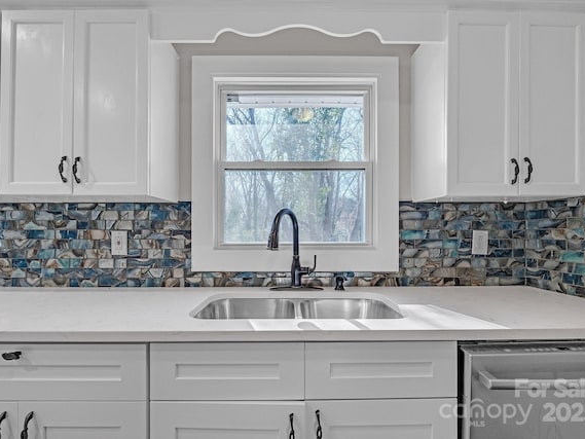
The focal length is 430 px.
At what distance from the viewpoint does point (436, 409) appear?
1.31 metres

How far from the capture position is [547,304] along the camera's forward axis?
165 centimetres

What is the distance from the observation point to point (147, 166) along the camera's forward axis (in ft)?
5.49

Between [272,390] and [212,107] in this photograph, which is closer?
[272,390]

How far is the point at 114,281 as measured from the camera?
6.72ft

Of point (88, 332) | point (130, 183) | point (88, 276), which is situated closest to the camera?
point (88, 332)

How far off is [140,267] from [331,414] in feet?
3.89

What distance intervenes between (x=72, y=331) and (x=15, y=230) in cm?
105

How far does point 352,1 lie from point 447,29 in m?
0.39

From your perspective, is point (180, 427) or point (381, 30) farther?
point (381, 30)

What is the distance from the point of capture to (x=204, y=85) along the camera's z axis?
205 cm

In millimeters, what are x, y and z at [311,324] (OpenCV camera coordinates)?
(58, 326, 1341)

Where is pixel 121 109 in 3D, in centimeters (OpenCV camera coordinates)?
(-66, -43, 167)

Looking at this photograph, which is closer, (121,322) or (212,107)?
(121,322)

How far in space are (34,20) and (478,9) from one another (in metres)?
1.75

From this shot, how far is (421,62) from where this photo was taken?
196cm

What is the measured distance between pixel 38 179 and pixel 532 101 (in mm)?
1953

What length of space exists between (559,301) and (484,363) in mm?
666

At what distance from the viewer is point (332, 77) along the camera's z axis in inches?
81.3

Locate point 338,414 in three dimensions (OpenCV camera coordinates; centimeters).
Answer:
(14, 59, 130)

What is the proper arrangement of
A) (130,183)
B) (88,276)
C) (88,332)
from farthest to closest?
(88,276)
(130,183)
(88,332)

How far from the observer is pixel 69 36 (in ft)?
5.48

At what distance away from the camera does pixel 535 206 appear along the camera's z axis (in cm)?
204
